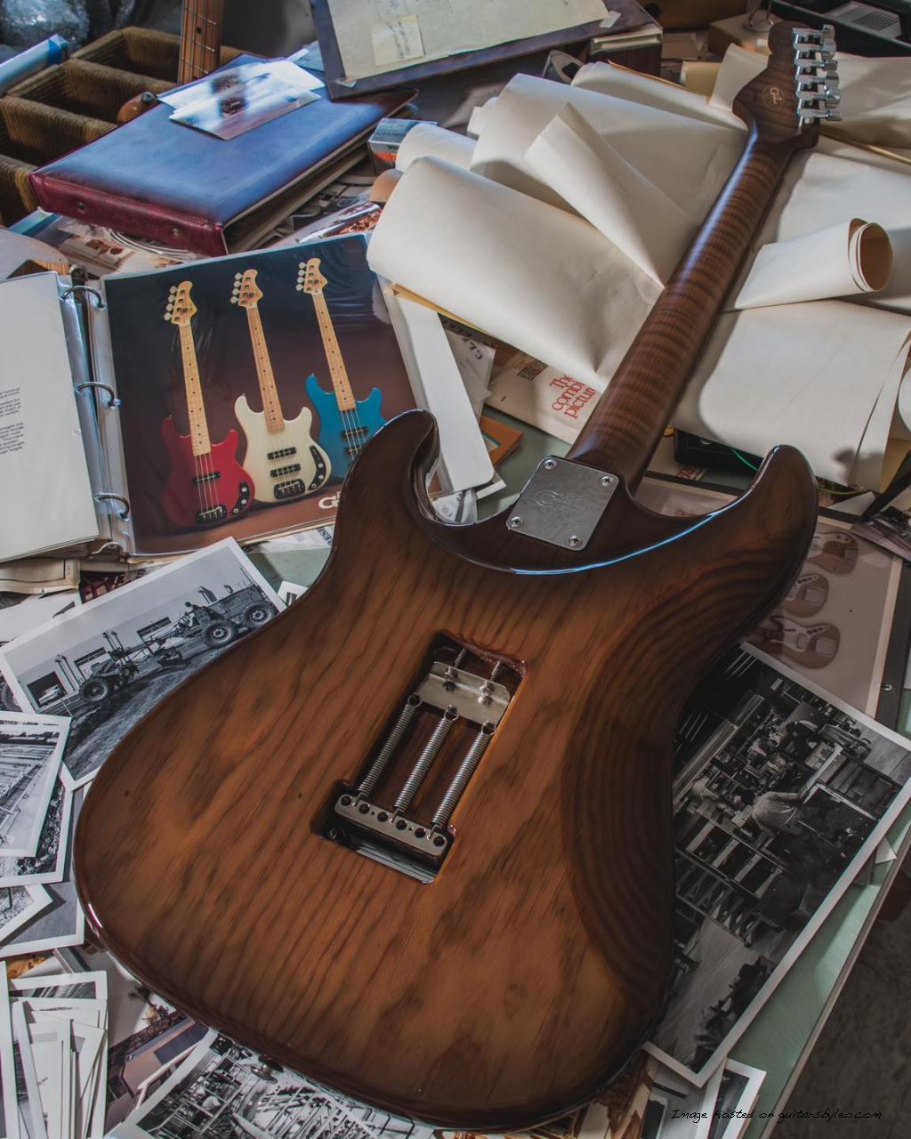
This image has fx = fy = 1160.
Looking at this picture, how long is the burgundy leather binder? The longest side of the burgundy leather binder is approximately 13.4in.
gripper aperture needed for the metal neck plate? The estimated width of the metal neck plate is 2.4in.
narrower than 1in, the tremolo bridge? nope
Can you estimate how long the tremolo bridge is? The length of the tremolo bridge is about 5.1in.
depth of the tremolo bridge The z-distance from the camera to the tremolo bridge is 25.3in.
If I'm looking through this camera, how far away is the metal neck plate? From the look of it, the metal neck plate is 28.5in from the camera.
